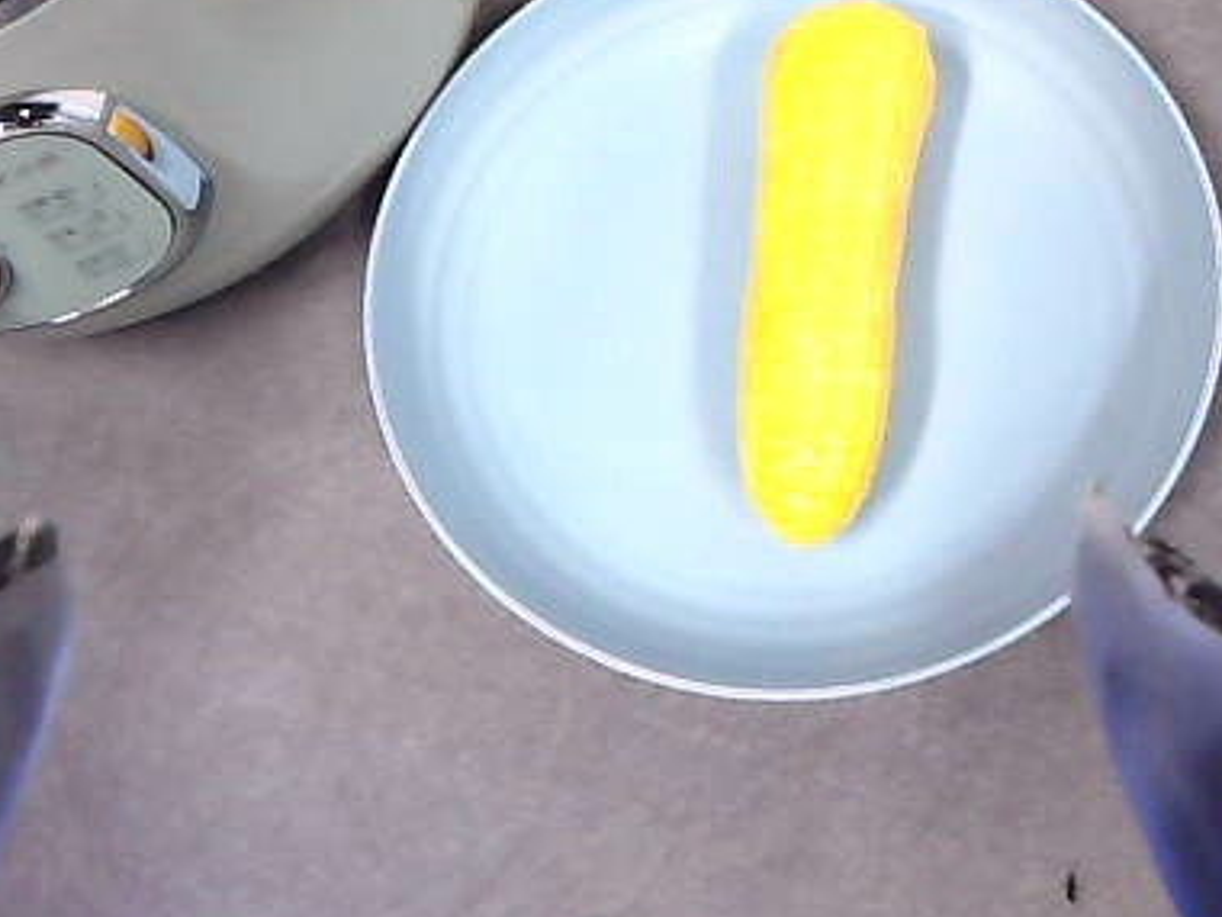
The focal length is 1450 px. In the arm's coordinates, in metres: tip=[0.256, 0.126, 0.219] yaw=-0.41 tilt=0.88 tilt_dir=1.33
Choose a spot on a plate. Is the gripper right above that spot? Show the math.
Plate: pixel (557, 323)
Spot straight below the gripper: (753, 846)
Error right in the image ≈ -0.043 m
Error up in the image ≈ 0.124 m
Image right, in the arm's axes = (cos(yaw), sin(yaw)) = (cos(-0.41), sin(-0.41)) = (0.917, -0.399)
Image up, in the arm's axes = (-sin(yaw), cos(yaw)) = (0.399, 0.917)
Move = error right × image right + error up × image up = -0.043 × (0.917, -0.399) + 0.124 × (0.399, 0.917) = (0.010, 0.131) m
New position = tip + move = (0.256, 0.126) + (0.010, 0.131) = (0.266, 0.257) m
Length of the move = √(0.010² + 0.131²) = 0.131 m
Lined up (within 0.02 m)? 0.131 ≥ 0.02, so no
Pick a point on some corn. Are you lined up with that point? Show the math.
Corn: pixel (837, 265)
Spot straight below the gripper: (753, 846)
Error right in the image ≈ 0.027 m
Error up in the image ≈ 0.116 m
Image right, in the arm's axes = (cos(yaw), sin(yaw)) = (cos(-0.41), sin(-0.41)) = (0.917, -0.399)
Image up, in the arm's axes = (-sin(yaw), cos(yaw)) = (0.399, 0.917)
Move = error right × image right + error up × image up = 0.027 × (0.917, -0.399) + 0.116 × (0.399, 0.917) = (0.071, 0.096) m
New position = tip + move = (0.256, 0.126) + (0.071, 0.096) = (0.327, 0.222) m
Length of the move = √(0.071² + 0.096²) = 0.119 m
Lined up (within 0.02 m)? 0.119 ≥ 0.02, so no
